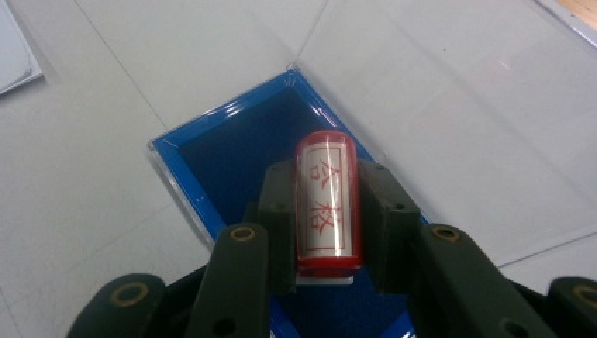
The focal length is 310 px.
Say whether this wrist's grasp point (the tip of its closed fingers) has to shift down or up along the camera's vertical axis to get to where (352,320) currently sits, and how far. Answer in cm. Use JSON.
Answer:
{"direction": "down", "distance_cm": 5.2}

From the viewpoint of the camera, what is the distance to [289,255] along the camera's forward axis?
0.078m

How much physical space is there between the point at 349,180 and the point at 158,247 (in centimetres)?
9.6

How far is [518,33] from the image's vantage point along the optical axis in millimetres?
223

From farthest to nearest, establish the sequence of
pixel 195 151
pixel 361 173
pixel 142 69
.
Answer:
pixel 142 69
pixel 195 151
pixel 361 173

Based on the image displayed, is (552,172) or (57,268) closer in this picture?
(57,268)

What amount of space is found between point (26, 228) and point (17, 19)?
12.9 cm

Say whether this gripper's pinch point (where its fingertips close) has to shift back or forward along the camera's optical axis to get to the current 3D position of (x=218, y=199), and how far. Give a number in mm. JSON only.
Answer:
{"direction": "forward", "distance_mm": 23}

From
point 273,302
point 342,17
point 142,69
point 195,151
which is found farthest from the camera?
point 342,17

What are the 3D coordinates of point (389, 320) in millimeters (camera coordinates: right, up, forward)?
(37, -61, 123)

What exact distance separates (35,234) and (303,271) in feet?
0.416

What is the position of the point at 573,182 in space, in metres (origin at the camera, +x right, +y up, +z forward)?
(0.163, -0.007, 0.179)

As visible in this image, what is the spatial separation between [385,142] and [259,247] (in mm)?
125

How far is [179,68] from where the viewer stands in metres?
0.177

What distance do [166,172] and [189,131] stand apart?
0.022 metres

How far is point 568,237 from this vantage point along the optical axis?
16.5cm

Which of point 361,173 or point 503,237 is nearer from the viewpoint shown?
point 361,173

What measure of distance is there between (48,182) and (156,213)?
54 mm

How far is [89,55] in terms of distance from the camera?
0.570ft

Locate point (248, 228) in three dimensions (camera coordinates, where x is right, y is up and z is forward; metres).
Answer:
(-0.012, -0.014, 0.073)

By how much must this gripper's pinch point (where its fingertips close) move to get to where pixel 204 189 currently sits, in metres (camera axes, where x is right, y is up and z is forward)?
(-0.050, -0.001, 0.024)

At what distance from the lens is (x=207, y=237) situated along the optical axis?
0.136m

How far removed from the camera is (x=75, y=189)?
0.473 ft

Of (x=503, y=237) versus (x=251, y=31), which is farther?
(x=251, y=31)

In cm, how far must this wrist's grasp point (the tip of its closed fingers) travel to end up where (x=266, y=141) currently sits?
4.9

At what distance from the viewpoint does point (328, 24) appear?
8.02 inches

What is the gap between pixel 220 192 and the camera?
0.447ft
